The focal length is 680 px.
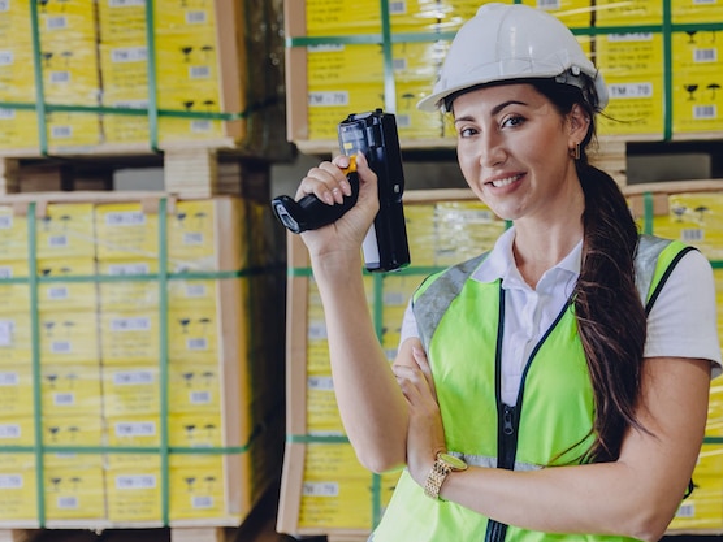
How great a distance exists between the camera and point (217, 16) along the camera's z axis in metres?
2.80

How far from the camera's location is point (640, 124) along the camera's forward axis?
2613mm

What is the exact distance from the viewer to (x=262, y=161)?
3.72 metres

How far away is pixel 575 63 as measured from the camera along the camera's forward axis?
1.41 m

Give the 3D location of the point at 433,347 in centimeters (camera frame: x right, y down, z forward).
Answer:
(16, 17, 153)

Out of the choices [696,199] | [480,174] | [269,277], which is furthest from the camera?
[269,277]

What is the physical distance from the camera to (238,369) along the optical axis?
2884 mm

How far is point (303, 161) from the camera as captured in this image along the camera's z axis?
400 centimetres

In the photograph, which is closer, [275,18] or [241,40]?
[241,40]

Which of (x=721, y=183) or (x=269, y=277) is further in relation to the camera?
(x=269, y=277)

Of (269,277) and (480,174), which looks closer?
(480,174)

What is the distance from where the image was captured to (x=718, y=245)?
101 inches

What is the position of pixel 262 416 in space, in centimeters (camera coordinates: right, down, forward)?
(-48, 70, 326)

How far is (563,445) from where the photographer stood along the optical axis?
1.32m

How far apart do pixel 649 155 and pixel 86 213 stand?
2.85 metres

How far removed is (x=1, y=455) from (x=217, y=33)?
6.64 feet

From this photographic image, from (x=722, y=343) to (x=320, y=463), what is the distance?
1662mm

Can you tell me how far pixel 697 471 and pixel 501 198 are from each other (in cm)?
183

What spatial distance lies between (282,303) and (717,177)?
2.39m

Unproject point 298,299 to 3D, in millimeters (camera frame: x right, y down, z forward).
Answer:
(-261, 118, 2814)

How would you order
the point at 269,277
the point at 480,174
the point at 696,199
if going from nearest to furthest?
the point at 480,174
the point at 696,199
the point at 269,277

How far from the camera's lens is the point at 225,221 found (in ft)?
9.35

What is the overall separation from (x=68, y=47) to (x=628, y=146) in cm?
257
